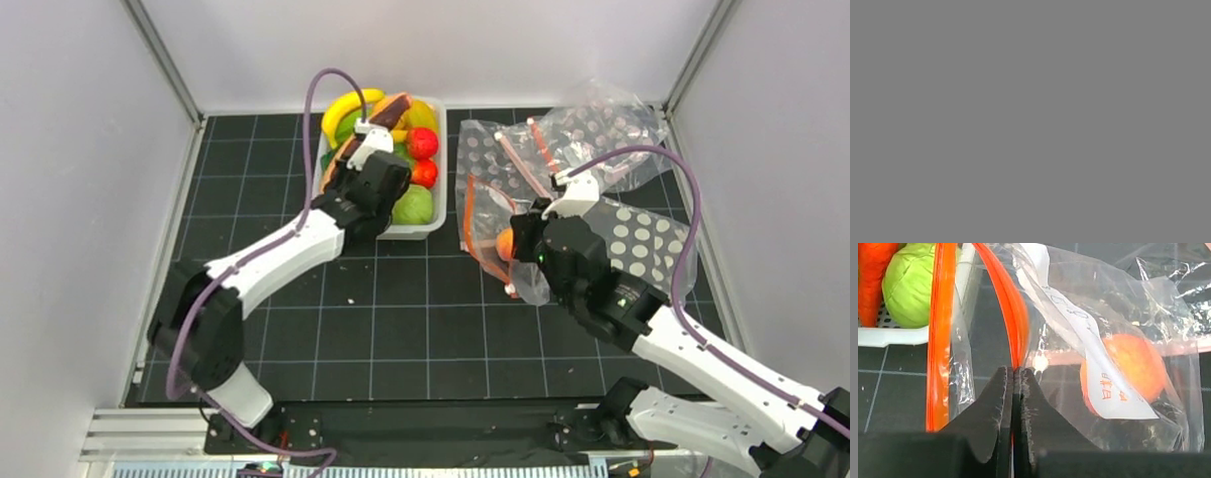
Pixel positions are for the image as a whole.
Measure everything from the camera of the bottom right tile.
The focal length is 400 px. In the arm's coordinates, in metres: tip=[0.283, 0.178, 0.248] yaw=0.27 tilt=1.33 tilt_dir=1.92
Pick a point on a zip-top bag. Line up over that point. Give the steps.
Zip-top bag: at (1156, 309)
Spot straight below the gripper: (1013, 380)
Error right in the image ≈ 0.066 m
Error up in the image ≈ 0.128 m
Image right, in the arm's axes = (cos(yaw), sin(yaw)) = (cos(0.27), sin(0.27)) = (0.964, 0.267)
Image up, in the arm's axes = (-sin(yaw), cos(yaw)) = (-0.267, 0.964)
Move = error right * image right + error up * image up = 0.066 * (0.964, 0.267) + 0.128 * (-0.267, 0.964) = (0.029, 0.141) m
New position = tip + move = (0.283, 0.178) + (0.029, 0.141) = (0.312, 0.319) m
Distance to move = sqrt(0.029^2 + 0.141^2) = 0.144 m
Lined up before the move (within 0.02 m)? 0.144 >= 0.02, so no
